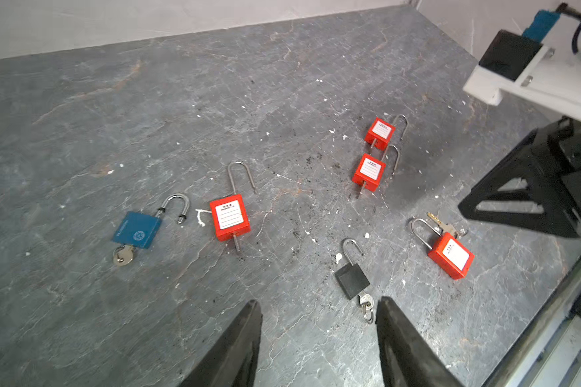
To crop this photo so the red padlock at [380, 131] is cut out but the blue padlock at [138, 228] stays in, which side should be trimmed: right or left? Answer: right
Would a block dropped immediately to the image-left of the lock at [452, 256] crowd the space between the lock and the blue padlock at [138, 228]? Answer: yes
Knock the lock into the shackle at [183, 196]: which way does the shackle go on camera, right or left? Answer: left
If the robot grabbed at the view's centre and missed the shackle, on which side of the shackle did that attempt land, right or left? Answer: right
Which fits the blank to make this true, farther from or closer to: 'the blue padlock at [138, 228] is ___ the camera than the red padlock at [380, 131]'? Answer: closer to
